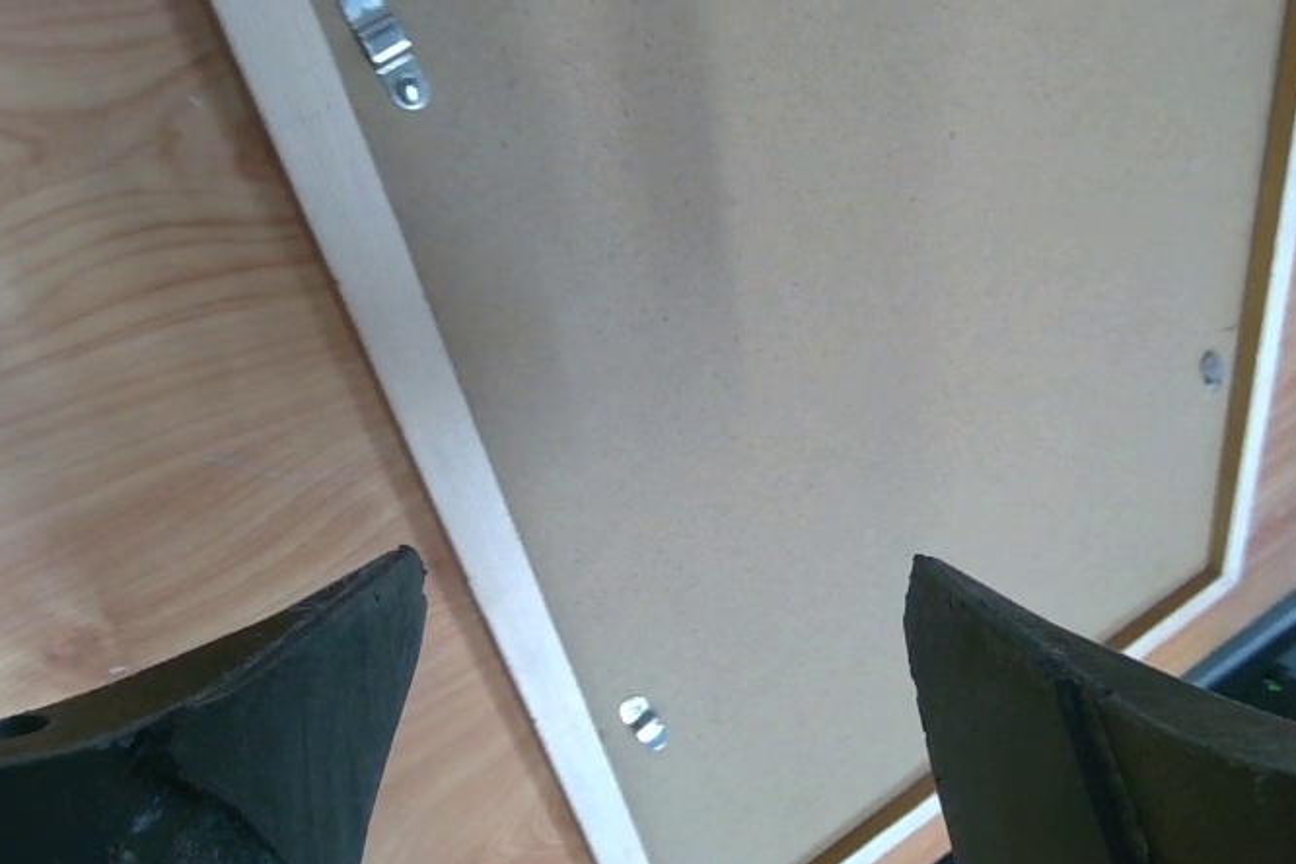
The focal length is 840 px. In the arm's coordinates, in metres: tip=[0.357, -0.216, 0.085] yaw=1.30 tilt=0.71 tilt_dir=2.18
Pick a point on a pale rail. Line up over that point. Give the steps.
Pale rail: at (415, 370)
Spot straight below the gripper: (516, 448)
Gap right in the picture ≈ -0.023 m
Gap up in the picture ≈ 0.022 m
Picture right, in the arm's axes = (cos(yaw), sin(yaw)) = (cos(1.30), sin(1.30)) = (0.267, 0.964)
Picture up, in the arm's axes = (-sin(yaw), cos(yaw)) = (-0.964, 0.267)
Move = gap right × picture right + gap up × picture up = -0.023 × (0.267, 0.964) + 0.022 × (-0.964, 0.267) = (-0.027, -0.016) m
Goal = tip + move = (0.357, -0.216) + (-0.027, -0.016) = (0.330, -0.232) m
Distance to move = √((-0.027)² + (-0.016)²) = 0.031 m
Lined up to begin with (within 0.02 m)? 0.031 ≥ 0.02, so no
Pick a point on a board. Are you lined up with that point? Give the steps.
Board: at (841, 294)
Spot straight below the gripper: (516, 448)
Gap right in the picture ≈ 0.099 m
Gap up in the picture ≈ 0.033 m
Picture right, in the arm's axes = (cos(yaw), sin(yaw)) = (cos(1.30), sin(1.30)) = (0.267, 0.964)
Picture up, in the arm's axes = (-sin(yaw), cos(yaw)) = (-0.964, 0.267)
Move = gap right × picture right + gap up × picture up = 0.099 × (0.267, 0.964) + 0.033 × (-0.964, 0.267) = (-0.005, 0.104) m
Goal = tip + move = (0.357, -0.216) + (-0.005, 0.104) = (0.352, -0.112) m
Distance to move = √((-0.005)² + 0.104²) = 0.104 m
Lined up (within 0.02 m)? 0.104 ≥ 0.02, so no
